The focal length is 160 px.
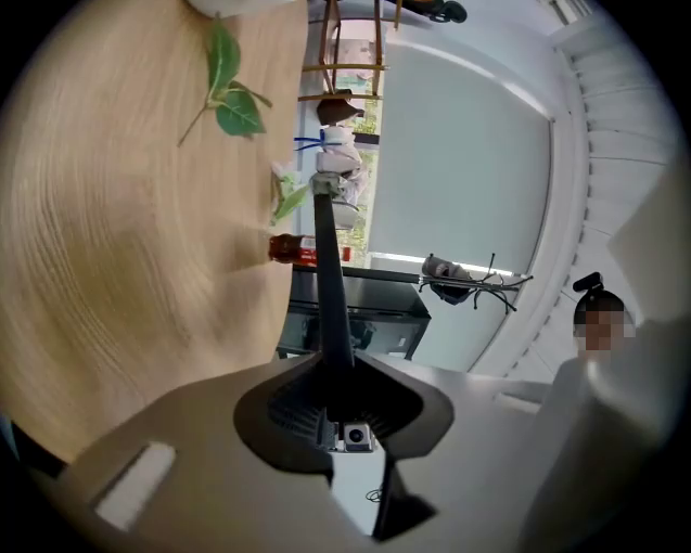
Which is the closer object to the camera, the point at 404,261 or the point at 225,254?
the point at 225,254

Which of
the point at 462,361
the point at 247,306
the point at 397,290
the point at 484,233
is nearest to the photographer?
the point at 247,306

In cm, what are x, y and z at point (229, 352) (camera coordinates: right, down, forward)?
(-16.3, 10.9, 19.1)

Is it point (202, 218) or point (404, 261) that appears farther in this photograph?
point (404, 261)

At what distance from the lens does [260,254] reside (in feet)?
0.876

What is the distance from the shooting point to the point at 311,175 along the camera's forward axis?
0.830 metres

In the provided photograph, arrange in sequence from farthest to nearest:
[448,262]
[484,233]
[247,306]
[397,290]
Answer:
[484,233], [397,290], [448,262], [247,306]

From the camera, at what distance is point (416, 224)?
1.104m

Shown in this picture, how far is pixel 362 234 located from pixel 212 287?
1257 millimetres

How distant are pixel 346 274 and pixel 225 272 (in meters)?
0.602

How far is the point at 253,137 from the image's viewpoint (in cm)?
17.3

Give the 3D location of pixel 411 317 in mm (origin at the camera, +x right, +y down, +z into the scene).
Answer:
(315, 195, 739)

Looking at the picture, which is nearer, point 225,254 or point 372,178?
point 225,254

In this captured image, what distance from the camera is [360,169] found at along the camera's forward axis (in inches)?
32.71

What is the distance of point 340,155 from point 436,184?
0.696 metres

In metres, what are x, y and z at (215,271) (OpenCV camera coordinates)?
(-0.153, -0.005, 0.162)

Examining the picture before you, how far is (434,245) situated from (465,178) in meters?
0.565

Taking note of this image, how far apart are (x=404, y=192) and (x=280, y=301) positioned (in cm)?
106.0

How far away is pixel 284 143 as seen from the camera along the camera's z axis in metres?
0.268

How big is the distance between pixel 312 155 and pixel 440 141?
88.2cm

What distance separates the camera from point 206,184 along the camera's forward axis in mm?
125

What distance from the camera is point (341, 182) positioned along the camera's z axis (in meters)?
0.854

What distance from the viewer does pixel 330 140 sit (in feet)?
2.528
